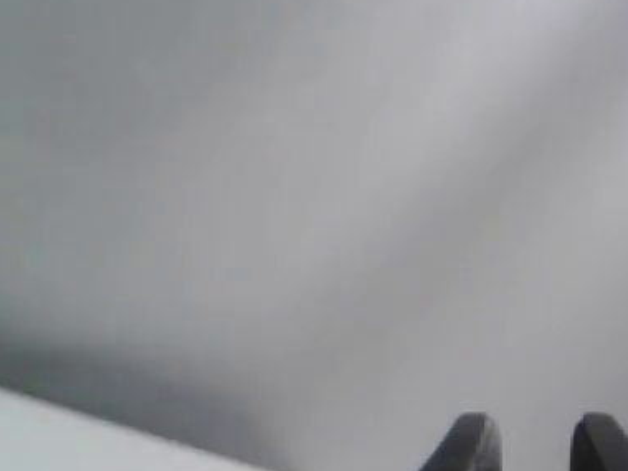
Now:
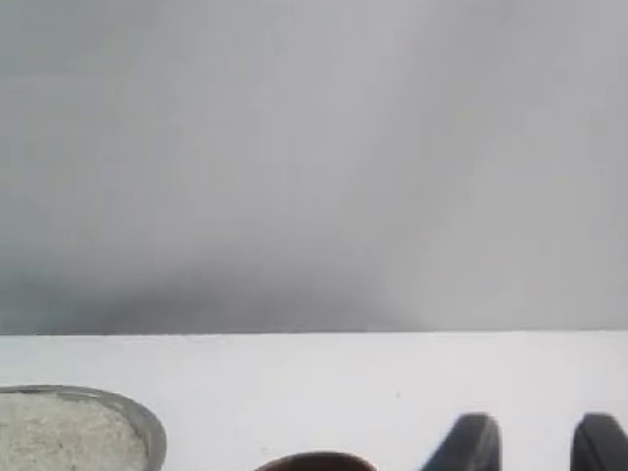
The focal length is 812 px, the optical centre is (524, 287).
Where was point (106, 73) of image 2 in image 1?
[107, 161]
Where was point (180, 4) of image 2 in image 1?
[196, 132]
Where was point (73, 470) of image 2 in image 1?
out of view
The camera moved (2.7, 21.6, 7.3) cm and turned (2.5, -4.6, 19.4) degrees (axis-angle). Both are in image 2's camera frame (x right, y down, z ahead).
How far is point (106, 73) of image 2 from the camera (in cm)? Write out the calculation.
In image 1: (107, 161)
Lens distortion: small
With the camera's turn undone = (107, 161) rotated by (-2.5, 4.6, -19.4) degrees = (175, 329)
Parallax in y = 329 - 73 = 256 px
Pixels from centre = 329 - 287 = 42 px
Depth = (focal length * move down - pixels from centre * move ahead) / parallax = (812 * 21.6 - 42 * 7.3) / 256 = (17539.2 - 306.6) / 256 = 17232.6 / 256 = 67.3 cm
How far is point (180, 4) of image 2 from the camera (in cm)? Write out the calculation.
In image 1: (196, 132)
Lens distortion: small
With the camera's turn undone = (196, 132) rotated by (-2.5, 4.6, -19.4) degrees = (244, 275)
Parallax in y = 275 - 4 = 271 px
Pixels from centre = 275 - 287 = -12 px
Depth = (focal length * move down - pixels from centre * move ahead) / parallax = (812 * 21.6 - (-12) * 7.3) / 271 = (17539.2 - (-87.6)) / 271 = 17626.8 / 271 = 65.0 cm
